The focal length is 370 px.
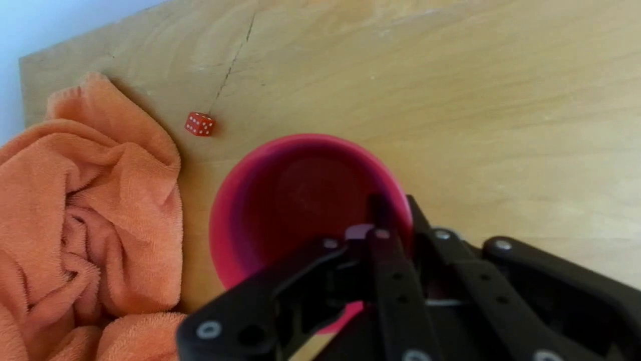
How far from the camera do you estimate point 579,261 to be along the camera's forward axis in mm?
199

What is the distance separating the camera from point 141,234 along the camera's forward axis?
0.303m

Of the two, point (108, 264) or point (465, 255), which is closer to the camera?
point (465, 255)

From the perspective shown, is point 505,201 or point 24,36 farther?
point 24,36

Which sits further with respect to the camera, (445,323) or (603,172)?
(603,172)

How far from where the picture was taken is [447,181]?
0.227 m

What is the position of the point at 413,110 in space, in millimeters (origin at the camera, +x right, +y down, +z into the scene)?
(58, -46, 234)

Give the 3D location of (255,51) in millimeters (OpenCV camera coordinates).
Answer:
(-53, -102, 286)

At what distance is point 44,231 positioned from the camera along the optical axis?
28.7 centimetres

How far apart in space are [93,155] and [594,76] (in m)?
0.368

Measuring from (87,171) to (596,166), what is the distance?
0.373 metres

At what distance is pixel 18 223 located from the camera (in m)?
0.282

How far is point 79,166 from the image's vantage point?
319mm

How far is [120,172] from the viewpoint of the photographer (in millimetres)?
309

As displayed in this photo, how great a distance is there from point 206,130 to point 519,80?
230 millimetres

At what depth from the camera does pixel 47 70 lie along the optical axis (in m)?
0.414
